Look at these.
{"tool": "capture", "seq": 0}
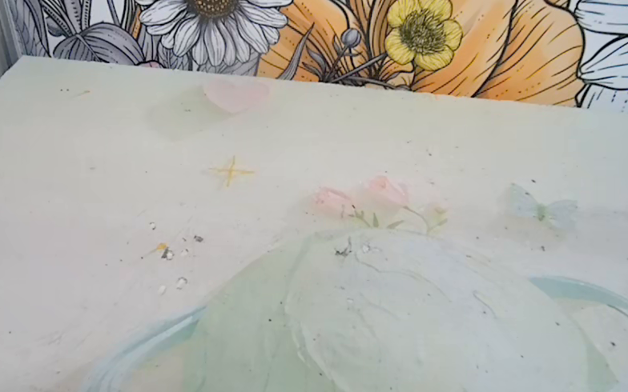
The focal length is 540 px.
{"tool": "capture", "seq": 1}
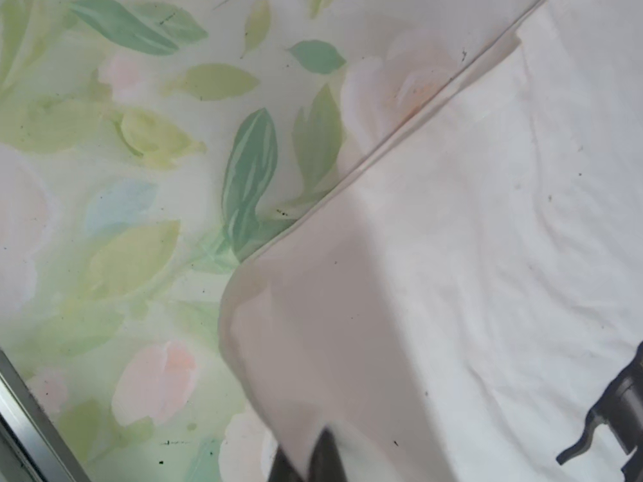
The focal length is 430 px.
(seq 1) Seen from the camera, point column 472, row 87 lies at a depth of 23.6 cm.
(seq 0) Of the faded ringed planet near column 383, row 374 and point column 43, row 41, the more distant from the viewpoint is point column 43, row 41.
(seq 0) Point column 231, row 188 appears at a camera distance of 33.4 cm.
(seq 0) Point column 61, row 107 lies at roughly 38.5 cm from the camera.
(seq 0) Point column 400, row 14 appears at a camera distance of 42.6 cm.
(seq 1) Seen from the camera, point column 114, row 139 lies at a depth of 19.3 cm.
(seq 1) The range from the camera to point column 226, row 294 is 21.2 cm.
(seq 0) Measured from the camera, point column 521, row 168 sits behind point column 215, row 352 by 13.1 cm.
